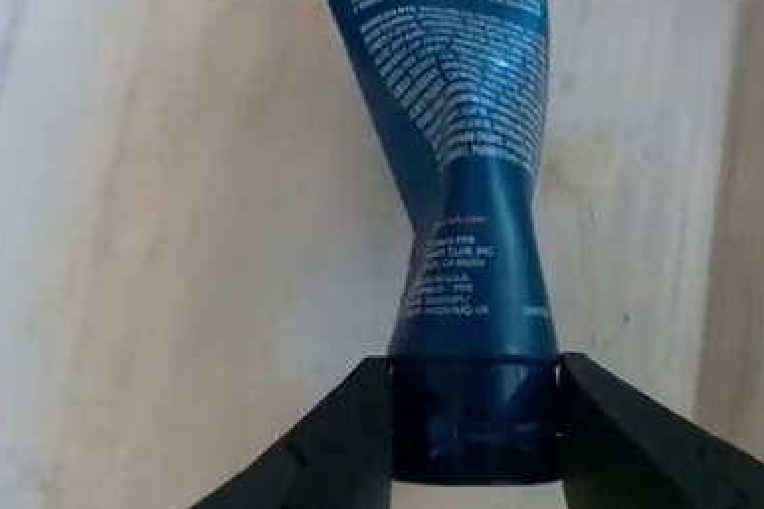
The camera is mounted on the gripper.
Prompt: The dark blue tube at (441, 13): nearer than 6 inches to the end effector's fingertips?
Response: yes

